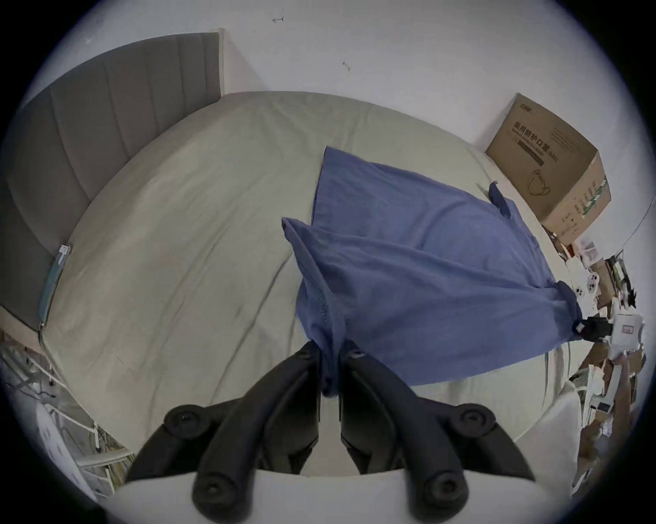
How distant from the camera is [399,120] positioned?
604 millimetres

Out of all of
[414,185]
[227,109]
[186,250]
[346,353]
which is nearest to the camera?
[346,353]

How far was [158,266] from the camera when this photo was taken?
16.8cm

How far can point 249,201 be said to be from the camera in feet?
0.775

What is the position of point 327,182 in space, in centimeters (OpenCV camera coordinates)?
(-0.2, -12.3, 27.8)

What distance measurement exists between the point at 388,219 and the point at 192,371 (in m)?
0.275

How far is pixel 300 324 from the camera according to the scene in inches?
6.61

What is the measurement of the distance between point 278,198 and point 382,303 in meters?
0.186

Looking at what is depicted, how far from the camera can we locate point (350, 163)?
31.8cm

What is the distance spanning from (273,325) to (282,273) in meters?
0.053

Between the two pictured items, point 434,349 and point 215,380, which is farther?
point 434,349

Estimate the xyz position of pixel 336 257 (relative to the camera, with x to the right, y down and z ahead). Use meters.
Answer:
(0.008, -0.006, 0.188)

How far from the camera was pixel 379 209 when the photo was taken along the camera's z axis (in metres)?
0.253

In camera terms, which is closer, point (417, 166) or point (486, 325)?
point (486, 325)

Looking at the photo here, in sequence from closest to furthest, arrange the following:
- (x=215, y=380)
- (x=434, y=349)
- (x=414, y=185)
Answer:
(x=215, y=380), (x=434, y=349), (x=414, y=185)

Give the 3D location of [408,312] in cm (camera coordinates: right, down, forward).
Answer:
(7.8, 4.8, 17.4)

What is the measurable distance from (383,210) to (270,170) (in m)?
0.187

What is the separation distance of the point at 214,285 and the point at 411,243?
0.224 metres

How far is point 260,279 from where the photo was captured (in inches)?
7.24

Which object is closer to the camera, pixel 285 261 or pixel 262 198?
pixel 285 261

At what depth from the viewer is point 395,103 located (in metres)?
0.712

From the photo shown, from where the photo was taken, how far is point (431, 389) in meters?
0.144

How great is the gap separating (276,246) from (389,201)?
0.183m
